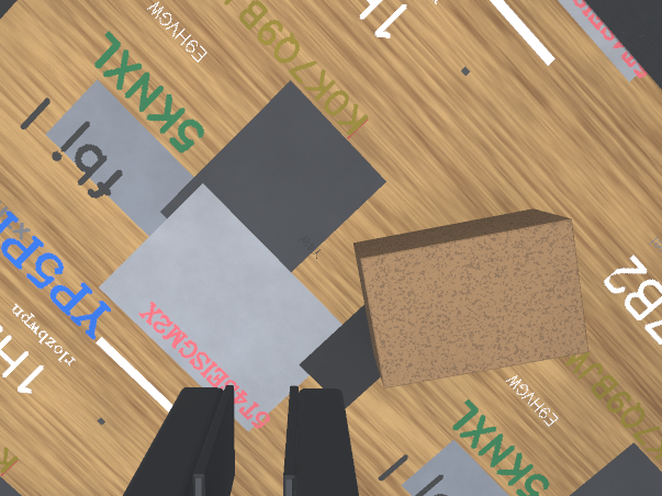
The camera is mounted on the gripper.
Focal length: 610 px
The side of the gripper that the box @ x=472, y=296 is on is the right.
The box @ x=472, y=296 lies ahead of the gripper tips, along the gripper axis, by 238 mm.
